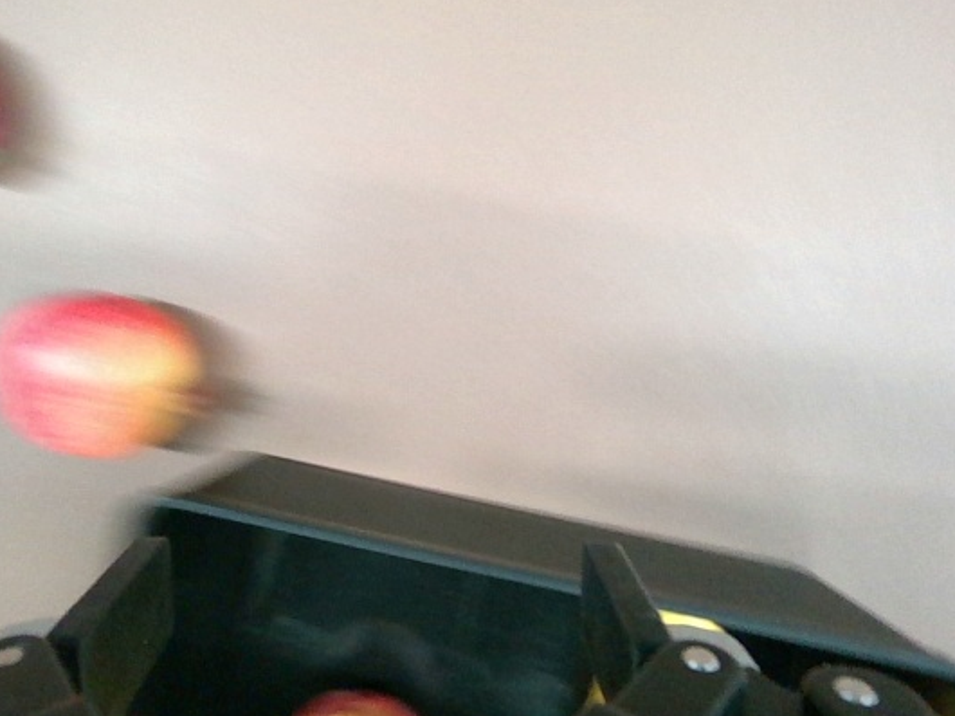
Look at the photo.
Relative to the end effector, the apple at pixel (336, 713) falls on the left.
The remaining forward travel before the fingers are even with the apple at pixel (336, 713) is 14.9 cm.
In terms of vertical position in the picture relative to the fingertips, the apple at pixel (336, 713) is further down.
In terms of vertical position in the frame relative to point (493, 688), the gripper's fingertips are further up.
